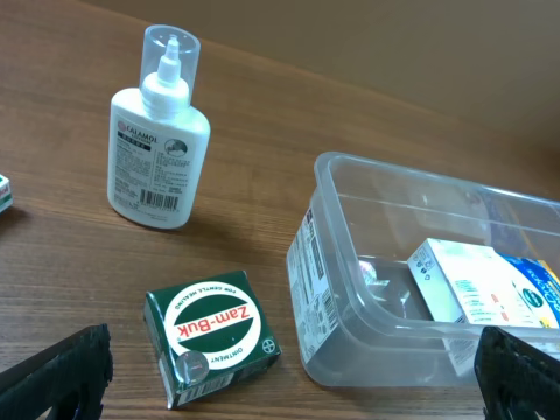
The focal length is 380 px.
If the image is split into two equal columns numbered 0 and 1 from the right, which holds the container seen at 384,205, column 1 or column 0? Column 0.
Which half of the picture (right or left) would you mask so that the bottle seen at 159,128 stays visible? Right.
